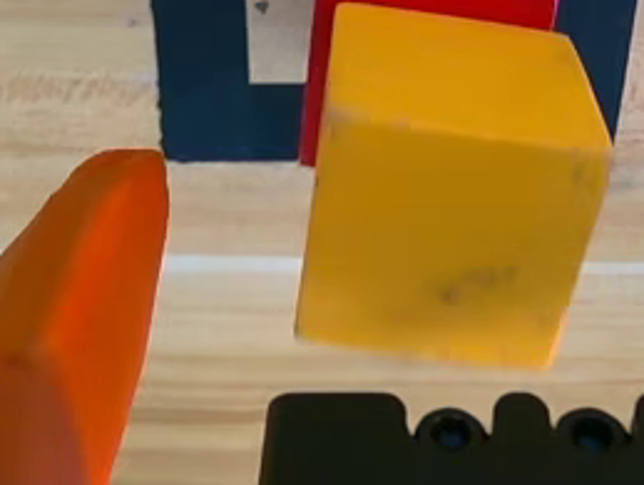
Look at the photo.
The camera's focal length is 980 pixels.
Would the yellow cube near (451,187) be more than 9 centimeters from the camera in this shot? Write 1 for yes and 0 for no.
1

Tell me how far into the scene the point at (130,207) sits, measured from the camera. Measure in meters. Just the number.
0.127

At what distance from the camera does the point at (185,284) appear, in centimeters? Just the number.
24.7

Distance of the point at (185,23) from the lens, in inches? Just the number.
8.1

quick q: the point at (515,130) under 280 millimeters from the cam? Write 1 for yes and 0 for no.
1

